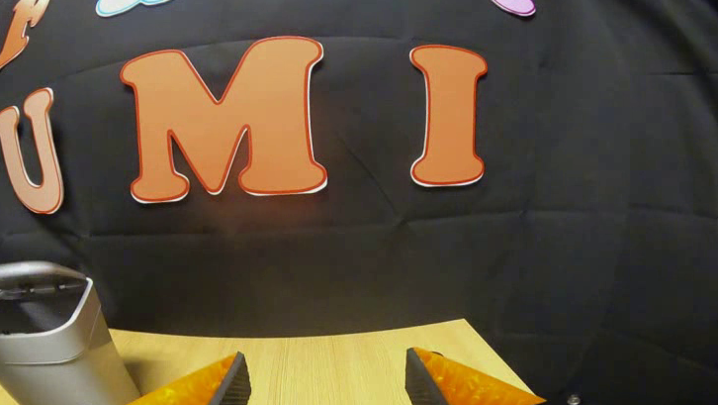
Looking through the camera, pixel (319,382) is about 20.6 in away.
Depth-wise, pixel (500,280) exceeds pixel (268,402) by 10.1 in.
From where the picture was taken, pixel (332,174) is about 21.9 in away.
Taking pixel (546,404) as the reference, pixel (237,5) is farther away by 15.0 in.
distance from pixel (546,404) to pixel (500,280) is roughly 28.4 in
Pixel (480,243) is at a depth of 26.3 in.
